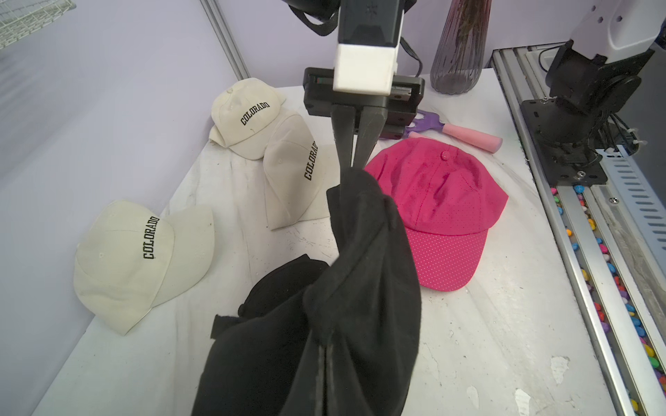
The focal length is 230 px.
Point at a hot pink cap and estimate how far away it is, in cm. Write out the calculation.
Location: (449, 198)
Endpoints: (413, 135), (476, 266)
Size in pixels = √((476 − 413)² + (266 − 135)²) = 145 px
Actual size ≈ 21.9 cm
Distance from the camera = focal length × actual size / size in pixels = 230 × 21.9 / 145 = 34.7 cm
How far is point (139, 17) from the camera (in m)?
0.47
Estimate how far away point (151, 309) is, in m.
0.39
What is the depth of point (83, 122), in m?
0.40
